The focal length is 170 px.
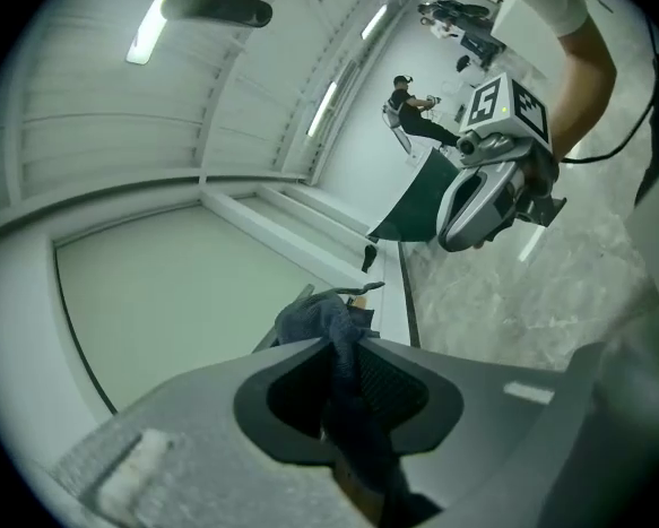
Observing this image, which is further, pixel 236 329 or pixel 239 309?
pixel 239 309

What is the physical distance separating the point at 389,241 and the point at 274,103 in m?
2.948

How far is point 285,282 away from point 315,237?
1057 millimetres

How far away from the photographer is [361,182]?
389.9 cm

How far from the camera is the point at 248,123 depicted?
1.832 m

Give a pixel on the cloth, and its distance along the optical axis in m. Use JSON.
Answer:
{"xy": [336, 334], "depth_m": 0.104}

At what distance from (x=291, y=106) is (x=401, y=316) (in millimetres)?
3547

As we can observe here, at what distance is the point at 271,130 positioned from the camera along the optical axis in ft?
7.604

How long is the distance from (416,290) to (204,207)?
2.428 m

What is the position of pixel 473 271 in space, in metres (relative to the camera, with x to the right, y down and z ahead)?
(0.886, 0.059, 0.850)

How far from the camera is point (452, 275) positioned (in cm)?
105.6

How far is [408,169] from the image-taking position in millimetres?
3434

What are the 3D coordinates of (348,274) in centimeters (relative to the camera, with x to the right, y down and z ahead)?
(16.4, 8.8, 144.0)

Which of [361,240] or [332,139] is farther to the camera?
[332,139]

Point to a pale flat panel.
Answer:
(181, 300)

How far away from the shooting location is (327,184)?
4173mm

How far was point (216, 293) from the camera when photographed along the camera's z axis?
96.1cm

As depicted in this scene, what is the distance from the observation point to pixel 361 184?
392.1 centimetres
